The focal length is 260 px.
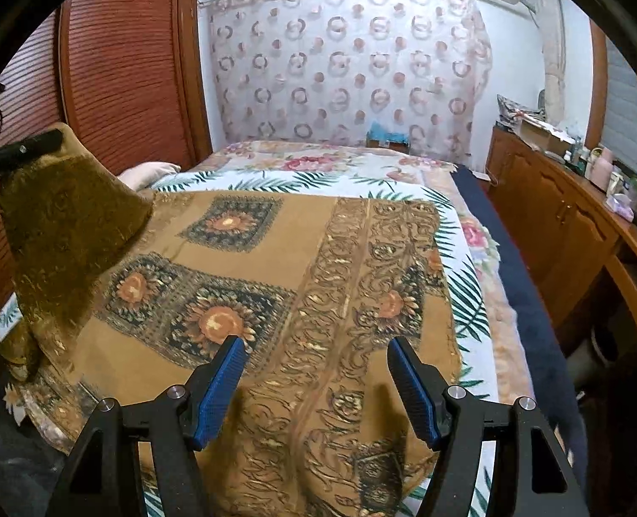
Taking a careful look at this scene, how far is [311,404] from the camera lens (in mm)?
136

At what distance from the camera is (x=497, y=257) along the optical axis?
68.5 cm

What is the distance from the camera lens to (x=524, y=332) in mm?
468

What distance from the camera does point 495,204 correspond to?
5.588 ft

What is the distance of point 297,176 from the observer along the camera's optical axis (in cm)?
39.9

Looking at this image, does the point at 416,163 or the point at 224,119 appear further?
the point at 224,119

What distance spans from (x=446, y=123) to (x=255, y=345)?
2.230 meters

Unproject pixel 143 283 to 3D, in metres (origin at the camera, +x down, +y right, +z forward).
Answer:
(0.022, -0.175, 0.219)

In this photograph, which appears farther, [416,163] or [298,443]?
[416,163]

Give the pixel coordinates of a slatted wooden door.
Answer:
(119, 79)

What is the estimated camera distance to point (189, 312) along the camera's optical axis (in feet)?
0.650

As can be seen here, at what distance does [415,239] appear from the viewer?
0.262 meters

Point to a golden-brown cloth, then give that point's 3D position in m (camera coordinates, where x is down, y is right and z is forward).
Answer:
[318,248], at (-0.010, 0.000, 0.260)

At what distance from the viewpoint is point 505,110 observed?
1437 mm

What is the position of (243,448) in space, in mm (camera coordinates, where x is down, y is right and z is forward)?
(108, -43, 116)

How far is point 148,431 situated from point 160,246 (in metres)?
0.255

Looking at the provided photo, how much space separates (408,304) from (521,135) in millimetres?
1942

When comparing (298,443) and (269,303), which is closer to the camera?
(298,443)

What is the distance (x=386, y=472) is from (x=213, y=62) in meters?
2.671
